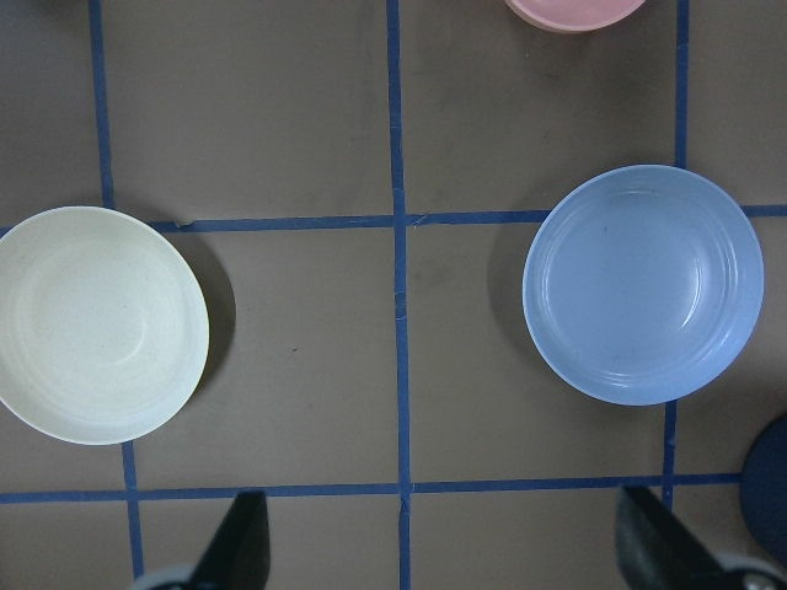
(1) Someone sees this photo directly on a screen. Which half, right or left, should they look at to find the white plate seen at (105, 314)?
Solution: Left.
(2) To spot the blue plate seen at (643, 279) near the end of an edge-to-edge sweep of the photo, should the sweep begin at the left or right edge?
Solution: Left.
